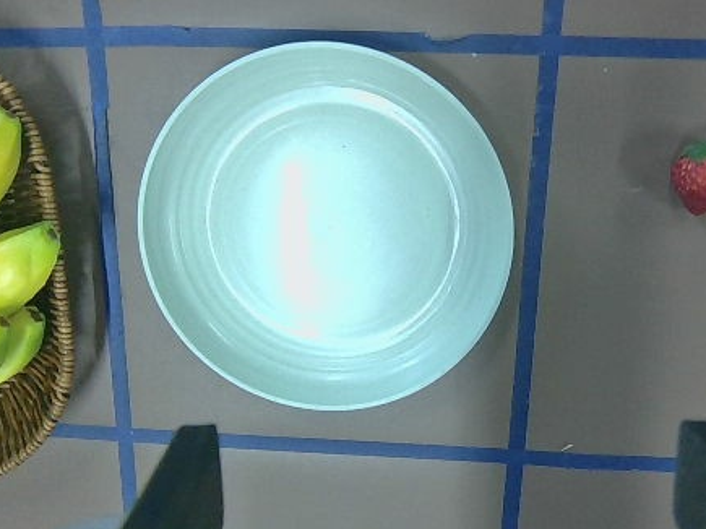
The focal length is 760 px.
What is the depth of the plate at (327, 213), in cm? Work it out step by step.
Real span ≈ 19.5 cm
Edges: (138, 226), (512, 226)
Span in pixels = 512 − 138 = 374 px
Depth = focal length × real span ÷ span in pixels = 760 × 19.5 ÷ 374 = 39.6 cm
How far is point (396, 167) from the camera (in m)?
0.40
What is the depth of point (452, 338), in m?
0.41
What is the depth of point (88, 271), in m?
0.44
